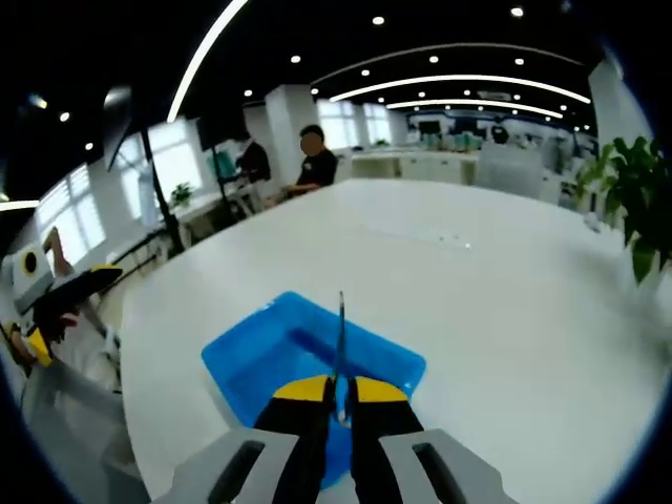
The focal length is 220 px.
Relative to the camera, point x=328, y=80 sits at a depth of 3.240 meters.
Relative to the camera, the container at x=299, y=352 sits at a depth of 0.229 meters.
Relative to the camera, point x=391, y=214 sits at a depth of 0.564 meters.
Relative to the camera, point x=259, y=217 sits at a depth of 0.764 meters.
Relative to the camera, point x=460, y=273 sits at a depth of 0.306 meters.
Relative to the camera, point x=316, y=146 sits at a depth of 1.777 meters.
